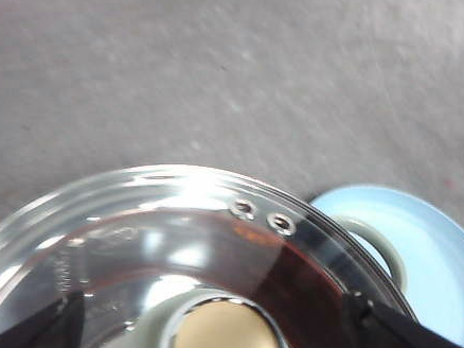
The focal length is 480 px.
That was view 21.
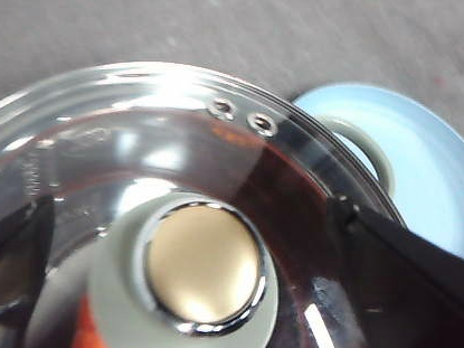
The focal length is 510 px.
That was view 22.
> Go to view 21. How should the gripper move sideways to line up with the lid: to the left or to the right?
left
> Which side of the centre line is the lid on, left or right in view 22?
left
